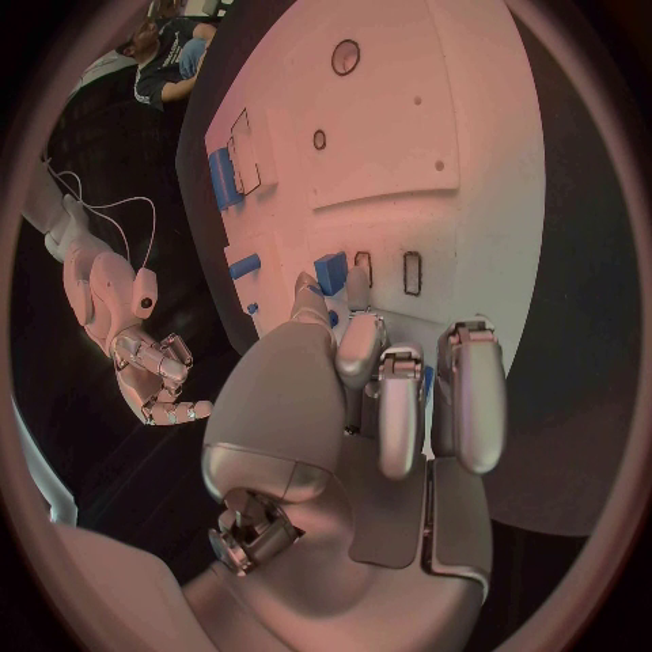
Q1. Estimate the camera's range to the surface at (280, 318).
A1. 25.1 centimeters.

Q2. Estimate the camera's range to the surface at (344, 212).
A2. 13.0 centimeters.

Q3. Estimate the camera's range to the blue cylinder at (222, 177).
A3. 17.6 centimeters.

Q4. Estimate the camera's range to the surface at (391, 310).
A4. 13.4 centimeters.

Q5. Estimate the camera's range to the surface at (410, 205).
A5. 9.8 centimeters.

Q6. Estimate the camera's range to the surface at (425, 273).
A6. 10.6 centimeters.

